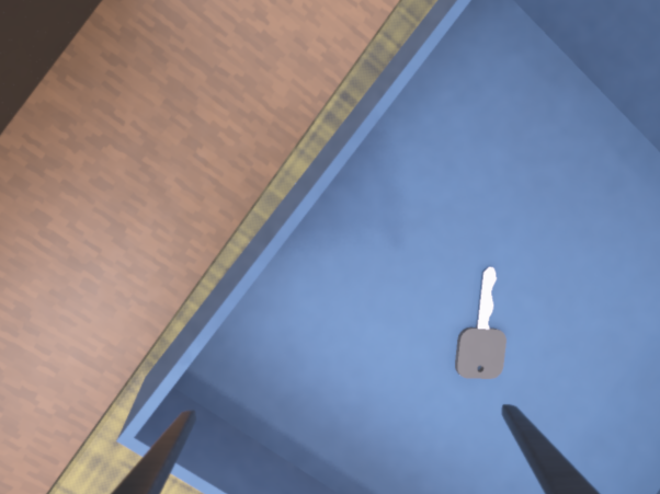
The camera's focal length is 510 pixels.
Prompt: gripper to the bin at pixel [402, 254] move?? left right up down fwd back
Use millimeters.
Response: Right 30 mm, up 20 mm, forward 120 mm.

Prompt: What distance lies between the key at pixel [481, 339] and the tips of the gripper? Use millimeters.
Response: 144 mm.

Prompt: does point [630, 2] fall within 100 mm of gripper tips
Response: No.

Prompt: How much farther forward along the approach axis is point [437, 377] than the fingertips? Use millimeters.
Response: 115 mm.

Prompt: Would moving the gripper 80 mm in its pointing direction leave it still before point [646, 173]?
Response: Yes.

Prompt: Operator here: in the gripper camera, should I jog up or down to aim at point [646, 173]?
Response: Up.

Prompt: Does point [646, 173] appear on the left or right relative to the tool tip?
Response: Right.

